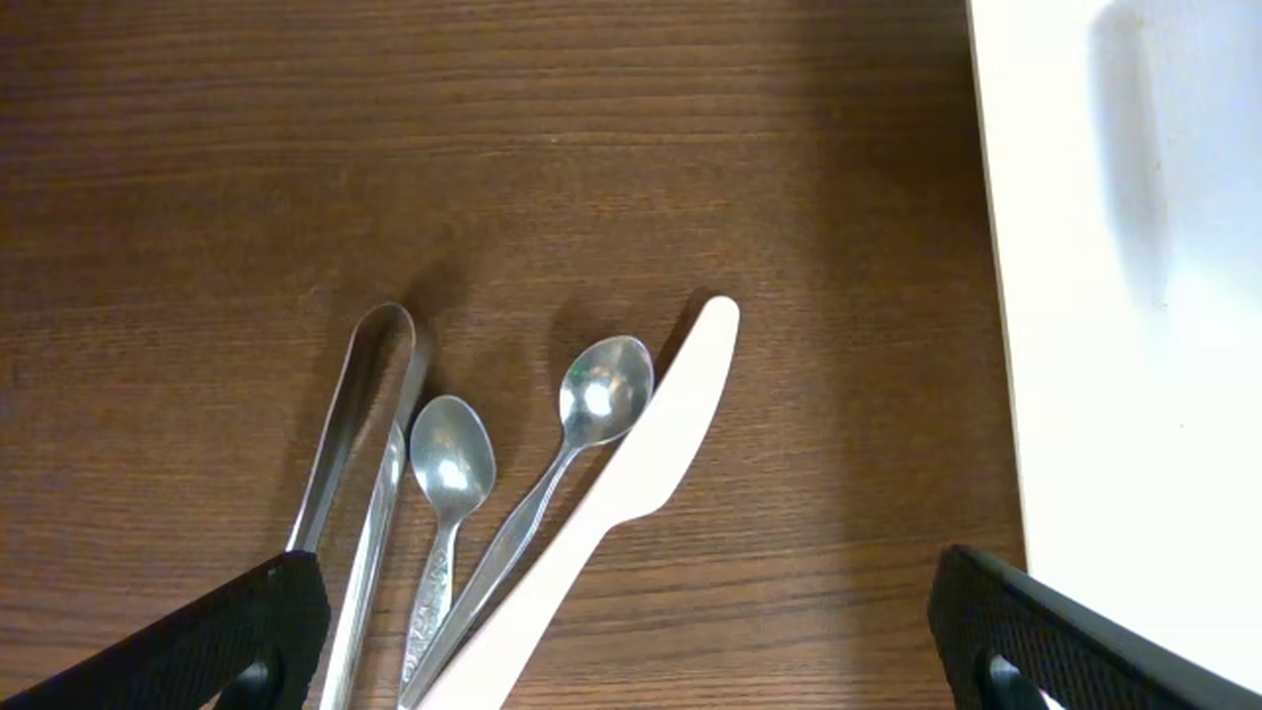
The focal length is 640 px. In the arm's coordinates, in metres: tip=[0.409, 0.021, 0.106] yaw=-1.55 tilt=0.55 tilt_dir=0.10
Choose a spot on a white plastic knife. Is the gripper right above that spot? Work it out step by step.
White plastic knife: at (651, 444)
Where the gripper would land: (645, 494)
Gap right in the image ≈ 0.002 m
Gap up in the image ≈ 0.016 m
Image right, in the arm's axes = (cos(yaw), sin(yaw)) = (cos(-1.55), sin(-1.55)) = (0.021, -1.000)
Image up, in the arm's axes = (-sin(yaw), cos(yaw)) = (1.000, 0.021)
Move = gap right × image right + gap up × image up = 0.002 × (0.021, -1.000) + 0.016 × (1.000, 0.021) = (0.016, -0.002) m
New position = tip + move = (0.409, 0.021) + (0.016, -0.002) = (0.425, 0.019) m
Distance to move = √(0.016² + (-0.002)²) = 0.016 m
Lined up (within 0.02 m)? 0.016 < 0.02, so yes
